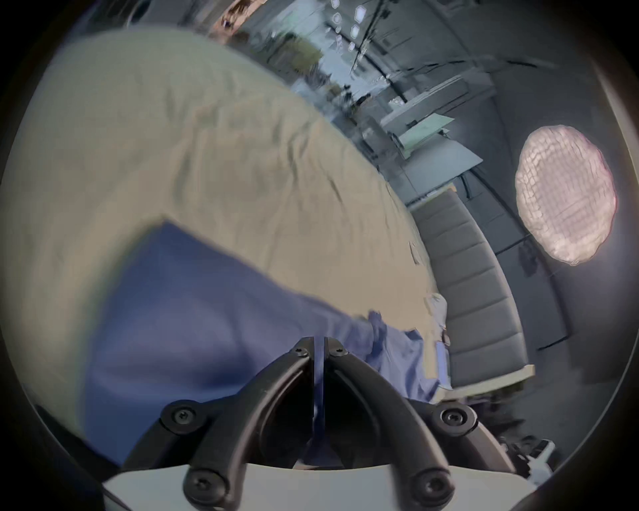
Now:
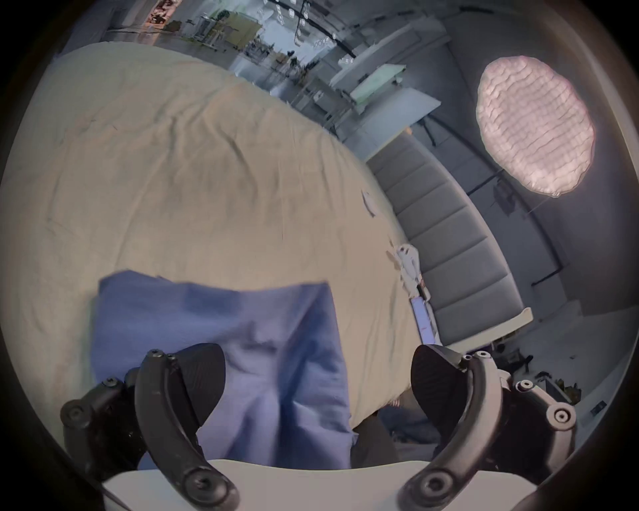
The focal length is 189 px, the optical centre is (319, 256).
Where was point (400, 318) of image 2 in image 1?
[428, 356]
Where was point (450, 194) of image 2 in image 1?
[481, 254]
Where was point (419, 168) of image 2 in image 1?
[458, 226]
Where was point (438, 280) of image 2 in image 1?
[458, 329]
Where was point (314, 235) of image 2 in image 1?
[383, 275]
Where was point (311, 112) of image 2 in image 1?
[359, 148]
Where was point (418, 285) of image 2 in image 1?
[442, 331]
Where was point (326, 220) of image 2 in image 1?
[390, 264]
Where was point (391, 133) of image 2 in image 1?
[434, 184]
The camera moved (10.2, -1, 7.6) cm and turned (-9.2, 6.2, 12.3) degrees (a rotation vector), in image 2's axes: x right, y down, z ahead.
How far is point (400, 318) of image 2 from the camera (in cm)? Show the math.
In image 1: (428, 356)
Lens distortion: too large to triangulate
Depth ≈ 41.4 cm
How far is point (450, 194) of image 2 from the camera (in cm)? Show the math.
In image 1: (481, 254)
Lens distortion: too large to triangulate
Depth ≈ 68.3 cm
